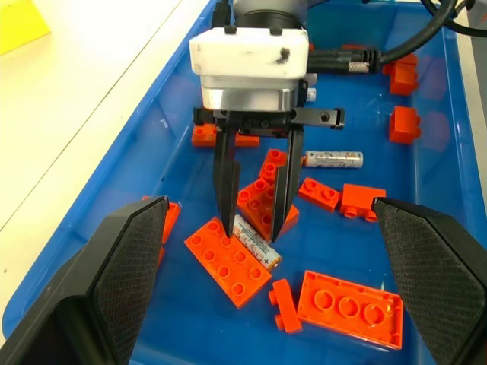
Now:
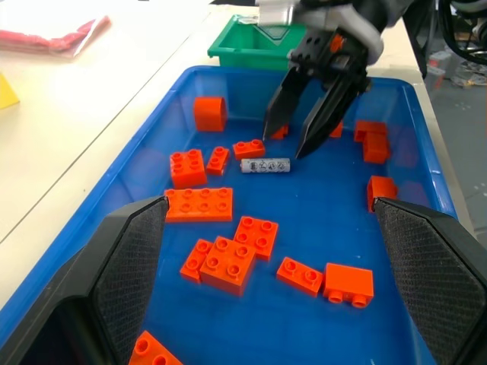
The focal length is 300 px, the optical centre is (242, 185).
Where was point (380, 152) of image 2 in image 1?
[407, 83]
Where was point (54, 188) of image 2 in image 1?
[93, 116]
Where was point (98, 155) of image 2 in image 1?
[131, 85]
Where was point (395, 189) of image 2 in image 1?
[417, 120]
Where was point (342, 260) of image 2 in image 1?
[359, 183]
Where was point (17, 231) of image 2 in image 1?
[66, 153]
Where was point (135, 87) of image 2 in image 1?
[161, 16]
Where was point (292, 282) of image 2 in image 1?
[312, 199]
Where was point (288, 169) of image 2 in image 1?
[313, 100]
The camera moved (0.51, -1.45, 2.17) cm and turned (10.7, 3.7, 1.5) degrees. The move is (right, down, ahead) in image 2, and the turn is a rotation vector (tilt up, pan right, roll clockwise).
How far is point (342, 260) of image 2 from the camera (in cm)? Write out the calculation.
Same point in image 1: (359, 183)
Lens distortion: small
Without the rotation = (359, 183) rotated by (-10.7, -3.7, -1.5) degrees = (339, 236)
Disparity in y = 236 - 260 = -24 px
Pixels from centre = 236 - 185 = 51 px
Depth = (focal length × move down - pixels from centre × move ahead) / disparity = (300 × (-1.45) - 51 × 2.17) / (-24) = (-435 - 110.67) / (-24) = -545.67 / (-24) = 22.7 cm
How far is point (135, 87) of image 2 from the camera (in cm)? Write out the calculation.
Same point in image 1: (161, 16)
Lens distortion: small
Without the rotation = (161, 16) rotated by (-10.7, -3.7, -1.5) degrees = (144, 83)
Disparity in x = 144 - 135 = 9 px, too small to triangulate
Depth ≈ 42.9 cm
